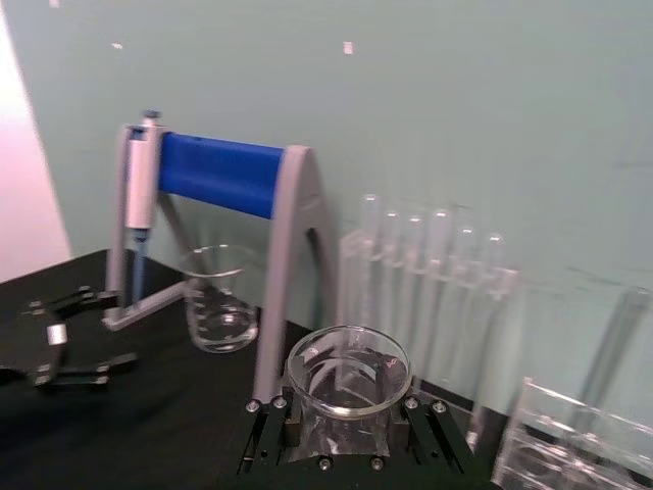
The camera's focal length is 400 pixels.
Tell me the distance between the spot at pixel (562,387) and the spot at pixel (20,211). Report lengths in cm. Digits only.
109.9
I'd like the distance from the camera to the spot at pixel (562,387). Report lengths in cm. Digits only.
38.3
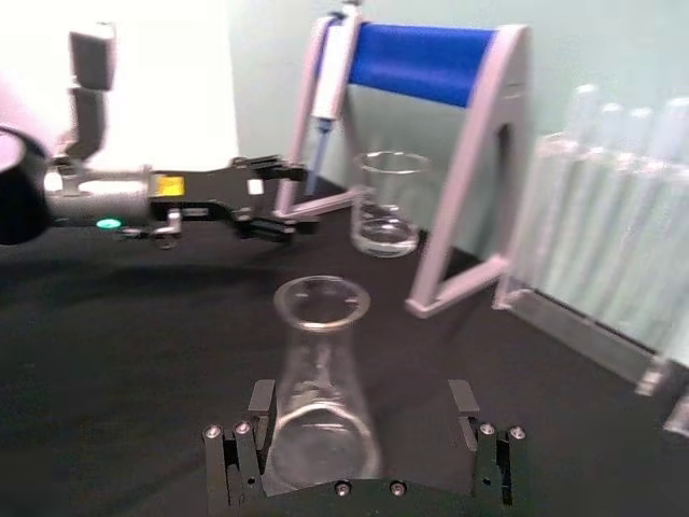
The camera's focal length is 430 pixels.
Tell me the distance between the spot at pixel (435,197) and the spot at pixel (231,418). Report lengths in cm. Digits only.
41.1
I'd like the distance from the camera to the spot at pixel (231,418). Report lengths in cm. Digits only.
32.5
